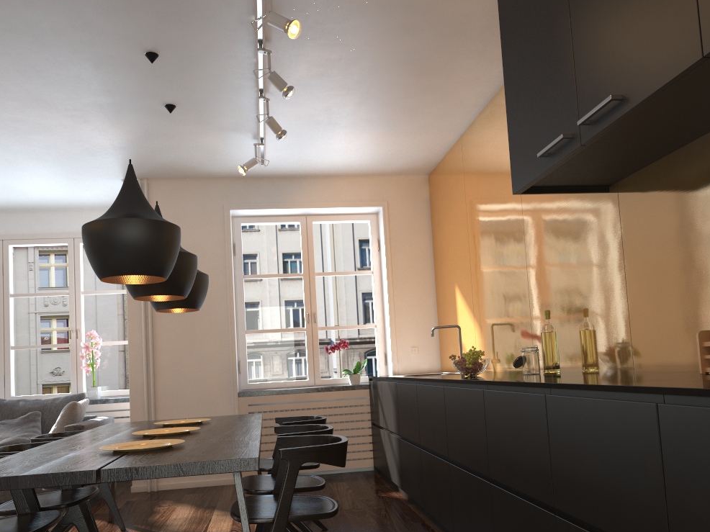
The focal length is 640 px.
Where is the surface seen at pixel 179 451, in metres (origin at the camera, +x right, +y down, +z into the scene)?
(-0.71, 0.75, 2.51)

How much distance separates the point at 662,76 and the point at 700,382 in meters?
0.88

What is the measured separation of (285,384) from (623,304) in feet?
12.2

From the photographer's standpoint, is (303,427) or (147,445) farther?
(303,427)

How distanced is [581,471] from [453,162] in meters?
3.86

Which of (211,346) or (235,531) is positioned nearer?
(235,531)

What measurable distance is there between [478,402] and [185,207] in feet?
12.8

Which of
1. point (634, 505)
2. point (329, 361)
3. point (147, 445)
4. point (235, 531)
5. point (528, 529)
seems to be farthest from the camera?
point (329, 361)

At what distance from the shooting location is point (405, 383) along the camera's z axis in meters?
4.41

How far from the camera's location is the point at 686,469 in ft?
4.64

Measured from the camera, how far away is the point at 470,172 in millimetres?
5021

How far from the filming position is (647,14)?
1951mm

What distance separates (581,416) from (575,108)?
1.15 metres

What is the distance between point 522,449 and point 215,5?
253 cm

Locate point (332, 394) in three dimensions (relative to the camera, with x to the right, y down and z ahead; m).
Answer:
(-0.21, 1.19, 5.79)

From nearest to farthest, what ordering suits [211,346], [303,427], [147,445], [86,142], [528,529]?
[528,529]
[147,445]
[303,427]
[86,142]
[211,346]

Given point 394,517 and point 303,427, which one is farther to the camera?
point 394,517

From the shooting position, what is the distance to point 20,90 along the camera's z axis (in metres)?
4.02

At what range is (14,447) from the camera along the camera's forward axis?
3321 millimetres

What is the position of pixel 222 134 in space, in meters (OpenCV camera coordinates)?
(-1.00, -0.99, 4.91)

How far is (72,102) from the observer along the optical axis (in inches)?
166

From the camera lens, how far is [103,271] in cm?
267

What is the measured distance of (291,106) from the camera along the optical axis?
14.7 ft
